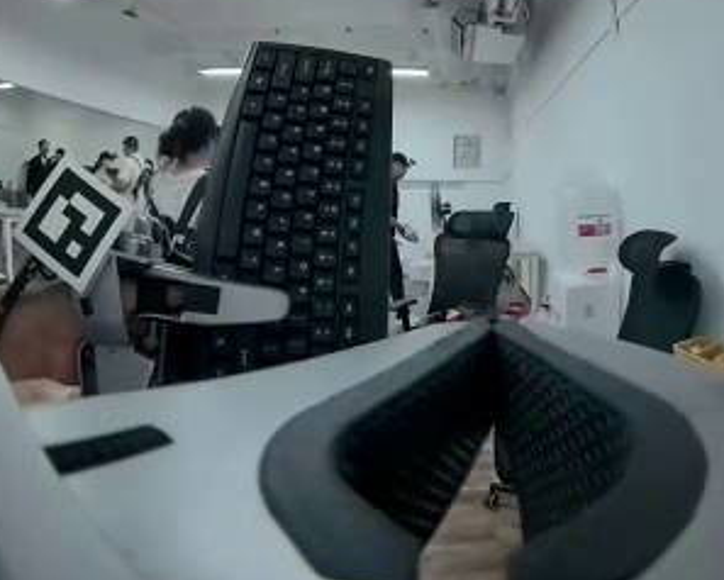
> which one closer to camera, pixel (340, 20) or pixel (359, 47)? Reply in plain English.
Pixel (340, 20) is the nearer one.
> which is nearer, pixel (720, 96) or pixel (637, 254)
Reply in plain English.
It looks like pixel (720, 96) is nearer.
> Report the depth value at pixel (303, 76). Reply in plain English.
306mm from the camera.
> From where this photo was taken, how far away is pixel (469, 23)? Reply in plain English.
Looks like 2685mm.
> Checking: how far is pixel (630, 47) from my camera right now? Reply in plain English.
It's 1060mm away.
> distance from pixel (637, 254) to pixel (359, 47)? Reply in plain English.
It comes to 4859mm.
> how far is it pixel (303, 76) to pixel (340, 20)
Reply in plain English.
Best guess: 4611mm.
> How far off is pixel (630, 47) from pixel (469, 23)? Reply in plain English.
I'd say 2168mm.
